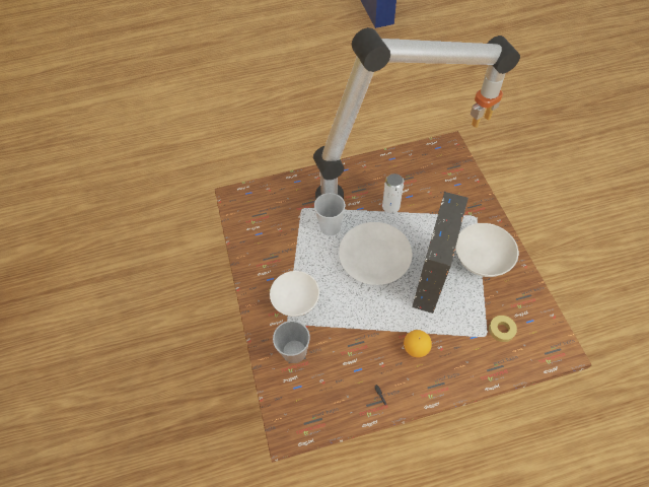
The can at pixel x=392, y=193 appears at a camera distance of 1.49 m.
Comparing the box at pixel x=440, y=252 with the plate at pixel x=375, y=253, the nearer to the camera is the box.
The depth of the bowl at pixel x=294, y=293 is 1.44 m.
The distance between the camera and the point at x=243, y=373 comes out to 1.96 m.
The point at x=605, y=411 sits 1.86 m from the camera.
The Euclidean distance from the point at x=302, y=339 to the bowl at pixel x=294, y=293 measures 0.15 m.
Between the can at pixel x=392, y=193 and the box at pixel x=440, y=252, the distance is 0.35 m.
